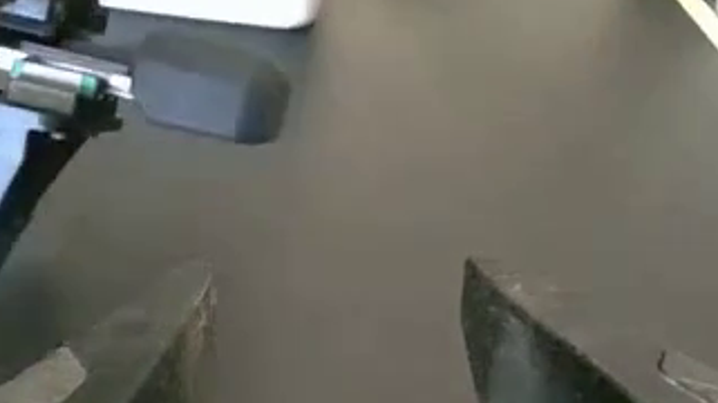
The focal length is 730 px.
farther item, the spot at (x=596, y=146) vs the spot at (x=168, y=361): The spot at (x=596, y=146).
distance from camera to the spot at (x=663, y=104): 43.8 cm.
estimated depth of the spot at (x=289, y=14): 43.7 cm.
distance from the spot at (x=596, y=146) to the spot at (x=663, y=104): 7.5 cm.
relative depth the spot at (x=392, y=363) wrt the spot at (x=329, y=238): -4.6 cm.
